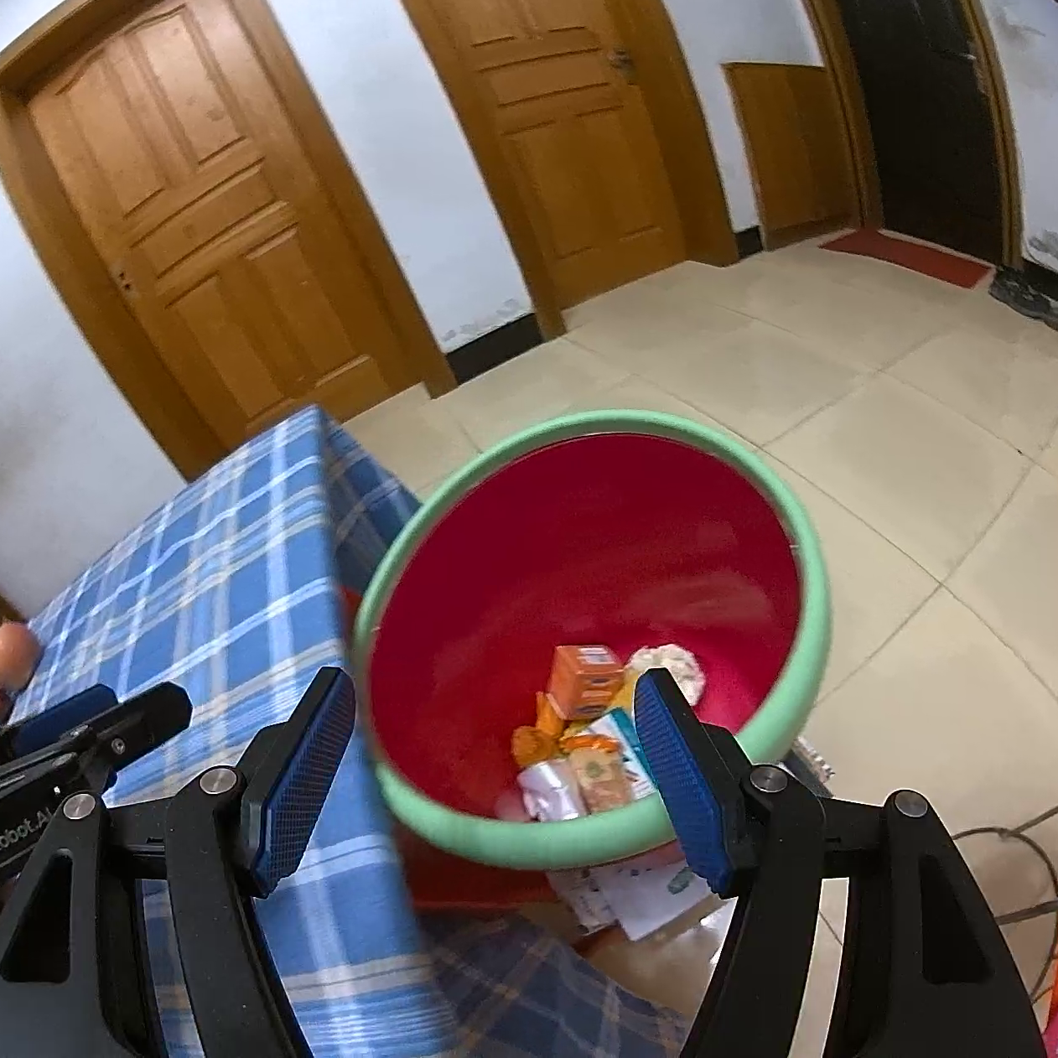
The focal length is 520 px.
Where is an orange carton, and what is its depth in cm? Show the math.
Position in the image: (587, 673)
Endpoints: (549, 682), (622, 682)
Span in the image = 622 - 549 = 73 px
Physical span ≈ 5.9 cm
Depth = focal length · physical span / span in the image = 520 · 5.9 / 73 = 42.0 cm
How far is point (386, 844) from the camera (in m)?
0.161
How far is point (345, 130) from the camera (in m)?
1.093
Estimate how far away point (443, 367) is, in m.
1.645
